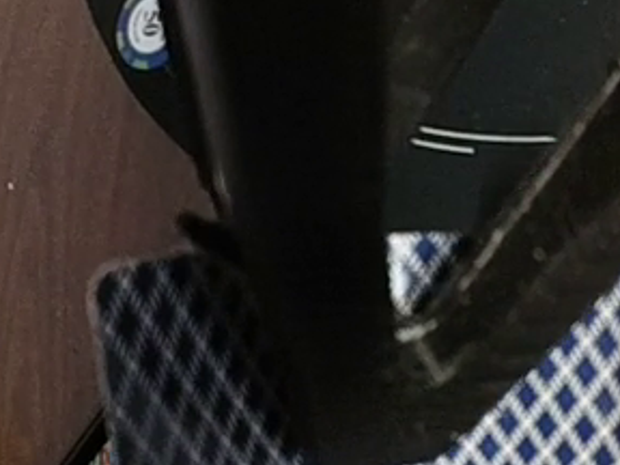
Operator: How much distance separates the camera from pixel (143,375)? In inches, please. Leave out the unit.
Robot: 2.6
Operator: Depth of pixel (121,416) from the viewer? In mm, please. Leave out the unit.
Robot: 65
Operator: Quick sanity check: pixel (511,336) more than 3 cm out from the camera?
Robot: Yep
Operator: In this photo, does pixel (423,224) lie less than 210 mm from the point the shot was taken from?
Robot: Nope
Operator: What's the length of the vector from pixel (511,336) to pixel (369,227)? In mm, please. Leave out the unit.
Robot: 20
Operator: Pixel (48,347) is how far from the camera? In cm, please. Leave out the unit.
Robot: 35.4
